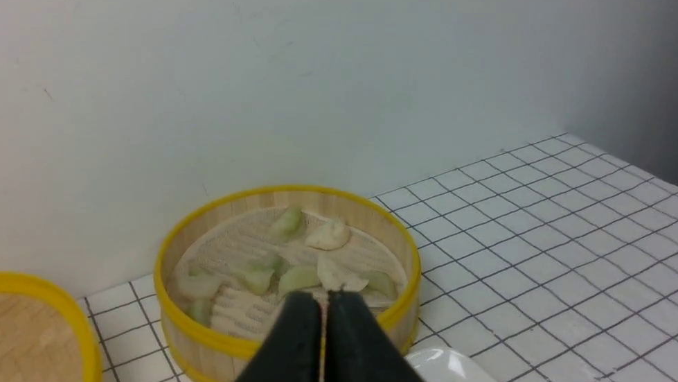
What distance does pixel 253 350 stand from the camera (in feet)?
1.664

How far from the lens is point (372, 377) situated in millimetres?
84

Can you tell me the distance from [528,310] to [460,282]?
2.99 inches

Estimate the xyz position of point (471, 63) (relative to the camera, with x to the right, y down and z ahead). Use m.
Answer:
(0.173, -0.167, 0.825)

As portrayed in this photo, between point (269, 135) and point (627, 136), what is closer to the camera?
point (269, 135)

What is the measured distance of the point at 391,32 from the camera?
0.724 meters

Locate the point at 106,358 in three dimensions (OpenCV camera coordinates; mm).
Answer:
(-220, 158, 588)

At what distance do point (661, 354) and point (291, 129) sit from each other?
43.6 centimetres

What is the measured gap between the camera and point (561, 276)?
27.98 inches

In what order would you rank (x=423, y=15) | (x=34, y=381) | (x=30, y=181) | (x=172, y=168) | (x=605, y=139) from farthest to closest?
(x=605, y=139) → (x=423, y=15) → (x=172, y=168) → (x=30, y=181) → (x=34, y=381)

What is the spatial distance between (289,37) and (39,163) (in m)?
0.273

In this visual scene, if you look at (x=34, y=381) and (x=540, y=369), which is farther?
(x=540, y=369)

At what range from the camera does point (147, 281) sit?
682mm

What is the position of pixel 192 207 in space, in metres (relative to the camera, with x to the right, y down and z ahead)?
(-0.163, 0.019, 0.691)

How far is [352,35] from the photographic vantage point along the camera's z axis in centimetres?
69.4

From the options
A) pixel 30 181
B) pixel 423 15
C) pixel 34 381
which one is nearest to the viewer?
pixel 34 381

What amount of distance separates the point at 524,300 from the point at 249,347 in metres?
0.316

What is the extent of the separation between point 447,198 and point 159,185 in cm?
38.8

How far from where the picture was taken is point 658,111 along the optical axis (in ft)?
3.762

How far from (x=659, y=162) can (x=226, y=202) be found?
91.5 centimetres

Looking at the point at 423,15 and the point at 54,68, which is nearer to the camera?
the point at 54,68

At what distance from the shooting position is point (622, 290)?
2.268 ft

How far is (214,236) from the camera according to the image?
0.691 metres
